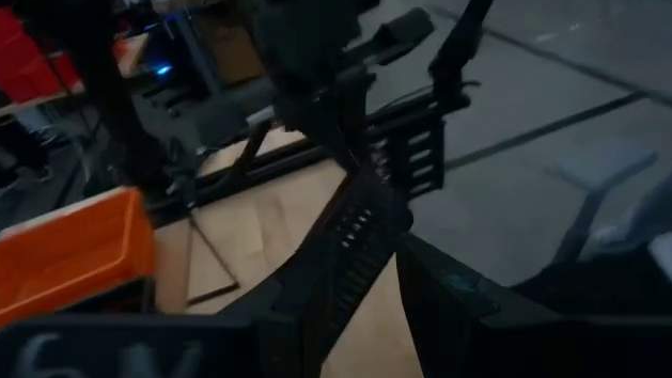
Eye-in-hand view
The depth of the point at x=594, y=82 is 222.7 cm.
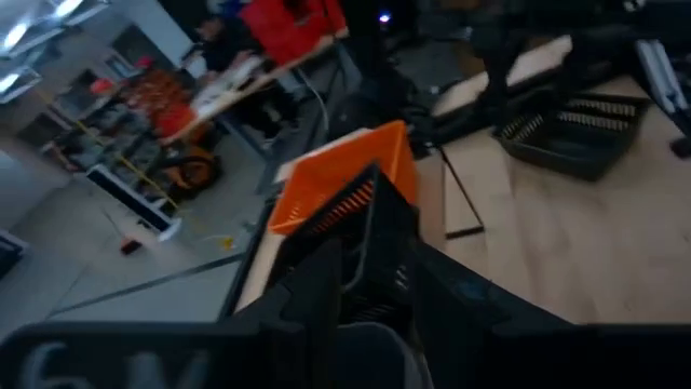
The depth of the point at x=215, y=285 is 238.9 cm.
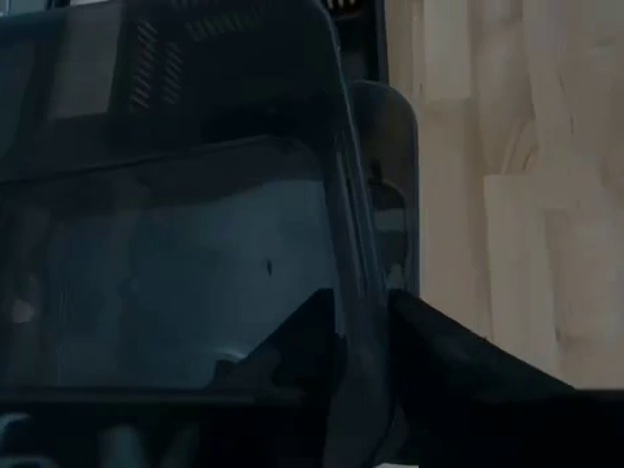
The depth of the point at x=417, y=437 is 8.3 cm.
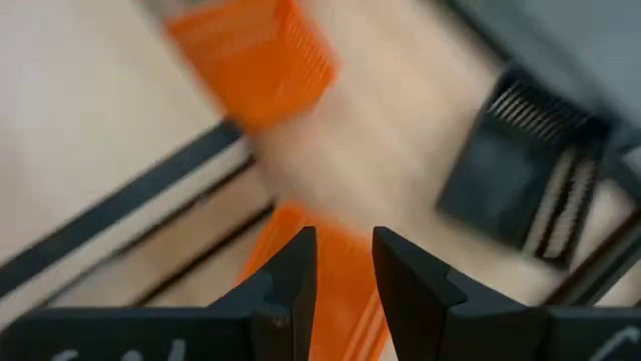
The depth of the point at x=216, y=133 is 16.8 cm.
